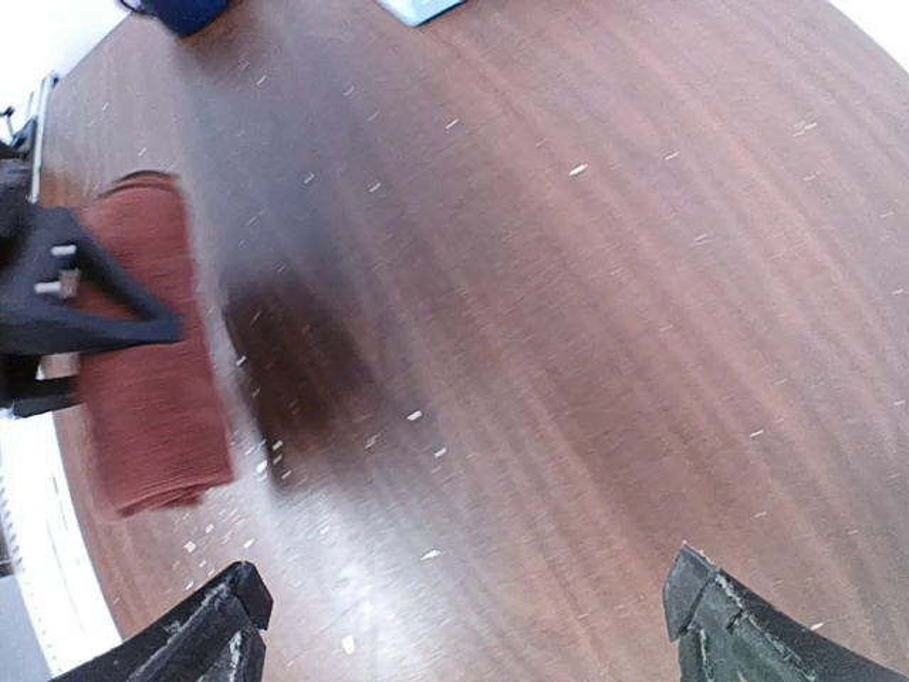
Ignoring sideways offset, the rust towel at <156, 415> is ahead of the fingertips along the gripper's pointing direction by 7 centimeters.
